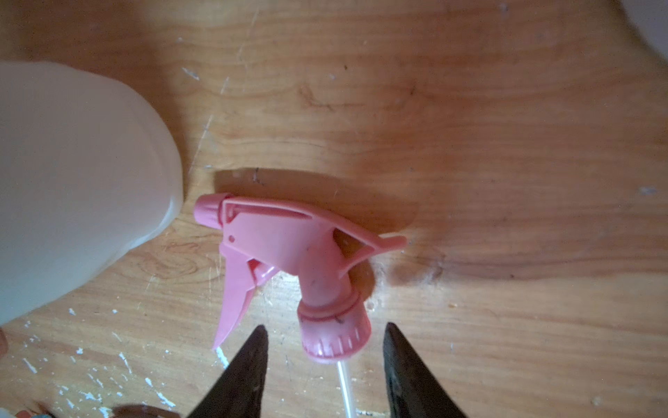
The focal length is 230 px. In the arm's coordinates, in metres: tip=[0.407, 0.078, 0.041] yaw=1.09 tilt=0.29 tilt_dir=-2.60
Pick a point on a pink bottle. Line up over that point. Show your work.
Pink bottle: pixel (277, 235)
Spot straight below the gripper: (328, 337)
Offset right in the picture ≈ -0.025 m
Offset up in the picture ≈ 0.034 m
Picture right, in the arm's axes = (cos(yaw), sin(yaw)) = (cos(1.09), sin(1.09)) = (0.462, 0.887)
Picture up, in the arm's axes = (-sin(yaw), cos(yaw)) = (-0.887, 0.462)
Move = offset right · picture right + offset up · picture up = -0.025 · (0.462, 0.887) + 0.034 · (-0.887, 0.462) = (-0.042, -0.006) m
Goal = tip + move = (0.407, 0.078) + (-0.042, -0.006) = (0.365, 0.072) m
Distance to move = √((-0.042)² + (-0.006)²) = 0.042 m
Already lined up (within 0.02 m)? 0.042 ≥ 0.02, so no
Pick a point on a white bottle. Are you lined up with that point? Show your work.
White bottle: pixel (91, 175)
Spot straight below the gripper: (328, 337)
Offset right in the picture ≈ -0.078 m
Offset up in the picture ≈ 0.062 m
Picture right, in the arm's axes = (cos(yaw), sin(yaw)) = (cos(1.09), sin(1.09)) = (0.462, 0.887)
Picture up, in the arm's axes = (-sin(yaw), cos(yaw)) = (-0.887, 0.462)
Move = offset right · picture right + offset up · picture up = -0.078 · (0.462, 0.887) + 0.062 · (-0.887, 0.462) = (-0.091, -0.041) m
Goal = tip + move = (0.407, 0.078) + (-0.091, -0.041) = (0.316, 0.037) m
Distance to move = √((-0.091)² + (-0.041)²) = 0.100 m
Lined up (within 0.02 m)? 0.100 ≥ 0.02, so no
